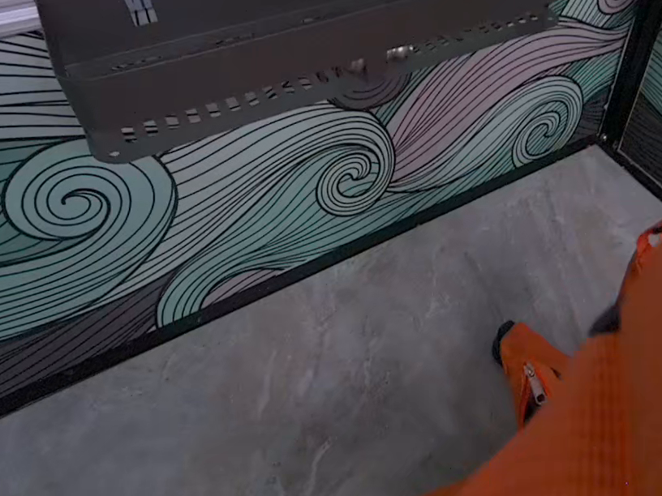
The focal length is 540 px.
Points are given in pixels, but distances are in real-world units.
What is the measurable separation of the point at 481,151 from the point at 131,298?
0.495 m

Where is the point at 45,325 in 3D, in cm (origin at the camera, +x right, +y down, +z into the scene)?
(-29.4, 7.4, 68.0)

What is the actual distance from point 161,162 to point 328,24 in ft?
0.934

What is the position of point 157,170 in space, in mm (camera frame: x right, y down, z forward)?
(-168, -76, 609)

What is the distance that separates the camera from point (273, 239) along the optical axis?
0.736m

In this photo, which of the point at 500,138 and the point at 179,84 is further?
the point at 500,138

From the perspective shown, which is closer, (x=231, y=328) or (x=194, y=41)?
(x=194, y=41)

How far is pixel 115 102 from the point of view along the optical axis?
0.369m

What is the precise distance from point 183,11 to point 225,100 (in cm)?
10.3

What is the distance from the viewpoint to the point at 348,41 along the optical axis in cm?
39.7

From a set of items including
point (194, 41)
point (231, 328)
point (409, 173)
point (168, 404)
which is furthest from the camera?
point (409, 173)

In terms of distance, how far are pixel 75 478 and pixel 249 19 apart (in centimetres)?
45.4

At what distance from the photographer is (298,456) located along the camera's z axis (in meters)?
0.602

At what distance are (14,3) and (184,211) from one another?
26.7cm

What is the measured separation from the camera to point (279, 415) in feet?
2.076

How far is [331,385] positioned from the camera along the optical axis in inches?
25.37

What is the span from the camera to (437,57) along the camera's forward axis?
0.450 metres

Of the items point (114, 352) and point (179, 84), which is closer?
point (179, 84)

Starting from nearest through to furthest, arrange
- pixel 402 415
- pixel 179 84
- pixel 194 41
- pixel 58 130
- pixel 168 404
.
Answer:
pixel 179 84 < pixel 194 41 < pixel 58 130 < pixel 402 415 < pixel 168 404

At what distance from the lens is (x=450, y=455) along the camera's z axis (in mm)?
576

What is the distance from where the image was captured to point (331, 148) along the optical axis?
26.82 inches

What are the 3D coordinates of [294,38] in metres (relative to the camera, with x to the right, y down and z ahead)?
(-0.022, -0.134, 0.379)

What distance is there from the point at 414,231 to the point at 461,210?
3.16 inches
